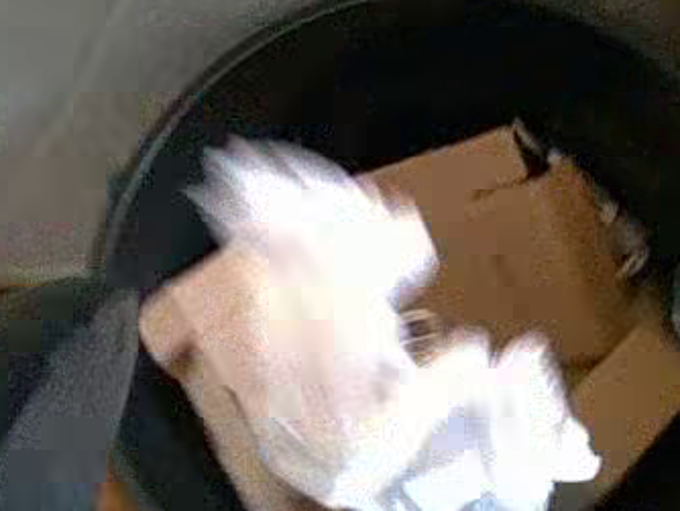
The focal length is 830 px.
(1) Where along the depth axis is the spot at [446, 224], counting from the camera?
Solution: About 380 millimetres.
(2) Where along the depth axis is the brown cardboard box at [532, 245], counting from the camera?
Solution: About 367 millimetres.
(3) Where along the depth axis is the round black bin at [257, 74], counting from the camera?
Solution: About 359 millimetres.
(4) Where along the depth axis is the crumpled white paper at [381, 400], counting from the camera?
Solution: About 314 millimetres.
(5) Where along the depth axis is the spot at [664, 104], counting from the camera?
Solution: About 335 millimetres.
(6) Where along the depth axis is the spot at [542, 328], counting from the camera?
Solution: About 372 millimetres.
